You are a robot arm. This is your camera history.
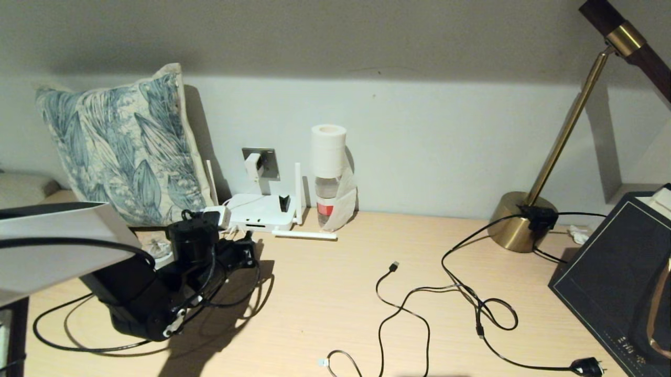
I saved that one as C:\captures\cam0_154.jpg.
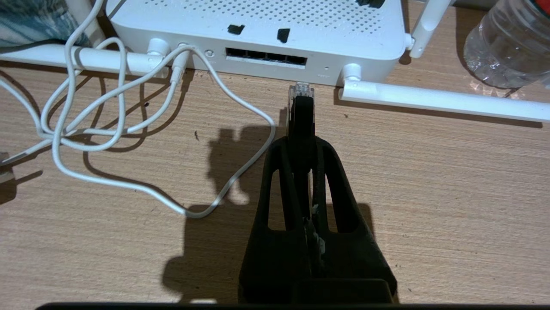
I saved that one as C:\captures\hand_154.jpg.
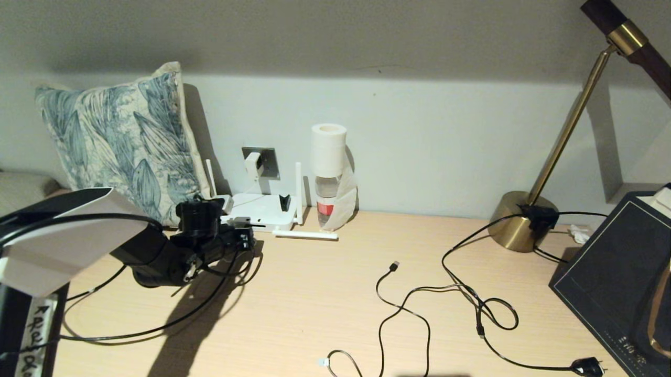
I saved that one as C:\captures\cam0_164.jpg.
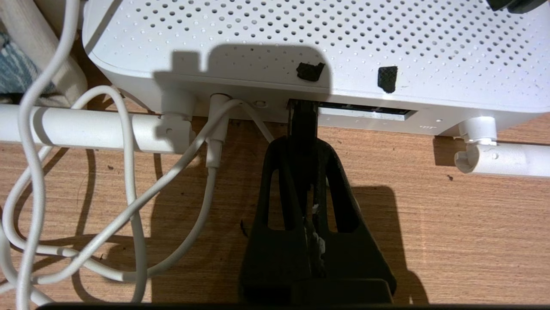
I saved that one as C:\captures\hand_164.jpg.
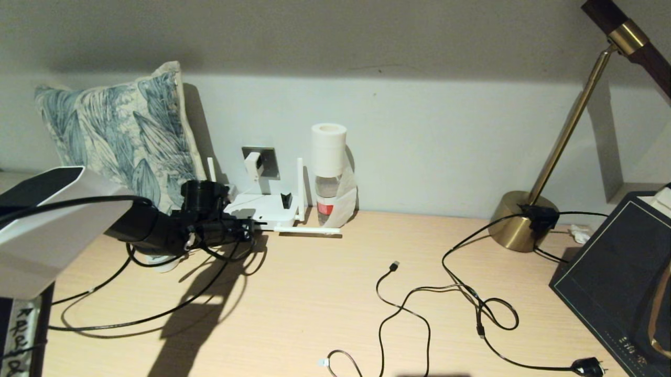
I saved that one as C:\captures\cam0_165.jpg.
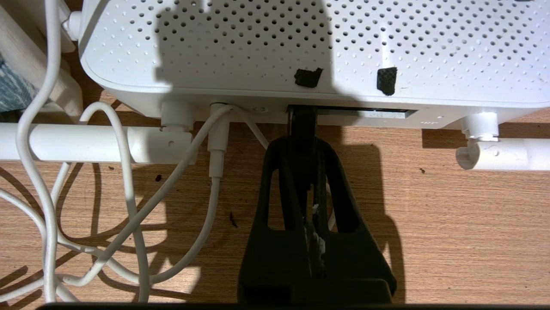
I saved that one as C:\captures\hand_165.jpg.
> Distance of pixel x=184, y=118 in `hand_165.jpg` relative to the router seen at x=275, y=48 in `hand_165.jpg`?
4.2 cm
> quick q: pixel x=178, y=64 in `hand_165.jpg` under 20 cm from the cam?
yes
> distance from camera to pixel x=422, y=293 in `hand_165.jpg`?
14.1 cm
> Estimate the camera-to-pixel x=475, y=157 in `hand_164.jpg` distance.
11.4 cm
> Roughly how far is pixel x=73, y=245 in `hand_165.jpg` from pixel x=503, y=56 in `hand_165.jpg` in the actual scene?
19.5 cm
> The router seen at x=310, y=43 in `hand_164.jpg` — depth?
10.6 cm
